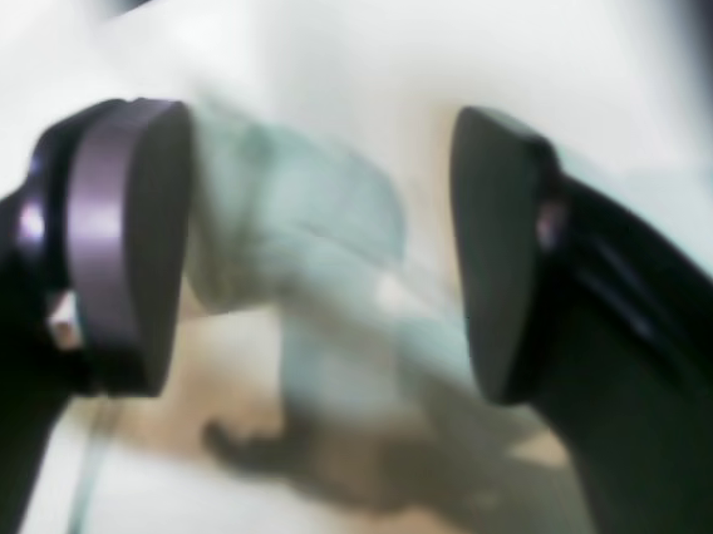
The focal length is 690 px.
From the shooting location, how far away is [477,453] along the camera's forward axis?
6.63 inches

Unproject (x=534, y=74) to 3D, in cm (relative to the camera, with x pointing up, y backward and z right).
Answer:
(4.0, -14.3, 3.7)

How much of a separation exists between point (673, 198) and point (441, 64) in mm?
55

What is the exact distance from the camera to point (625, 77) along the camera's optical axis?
5.49 inches

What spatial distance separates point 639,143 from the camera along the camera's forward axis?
14.2 cm

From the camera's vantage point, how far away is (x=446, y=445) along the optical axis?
0.17 m

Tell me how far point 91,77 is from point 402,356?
0.10m

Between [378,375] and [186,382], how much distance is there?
0.05 meters

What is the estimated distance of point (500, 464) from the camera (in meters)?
0.17

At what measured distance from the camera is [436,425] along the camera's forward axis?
16.9cm

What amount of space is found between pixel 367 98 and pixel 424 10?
23 mm

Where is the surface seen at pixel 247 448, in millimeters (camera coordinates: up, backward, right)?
(-48, -187, -29)

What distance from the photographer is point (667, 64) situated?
0.14 metres

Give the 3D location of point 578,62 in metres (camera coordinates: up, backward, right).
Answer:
(0.042, -0.141, 0.045)

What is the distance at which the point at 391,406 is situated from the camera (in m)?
0.17

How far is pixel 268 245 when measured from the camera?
6.33 inches

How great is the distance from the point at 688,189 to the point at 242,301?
0.10 m

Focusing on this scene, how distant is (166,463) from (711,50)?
0.17 meters
